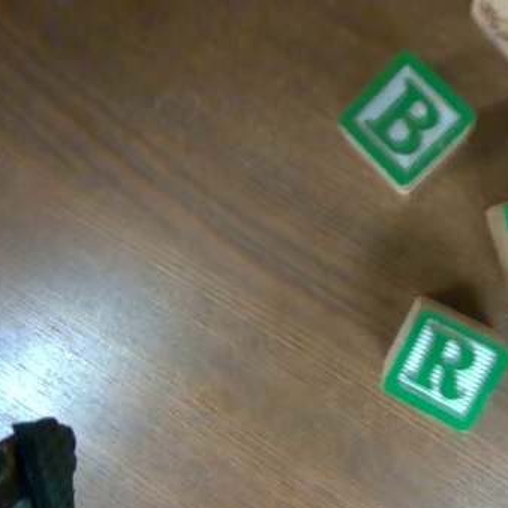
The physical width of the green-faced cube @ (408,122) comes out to 0.031 m.
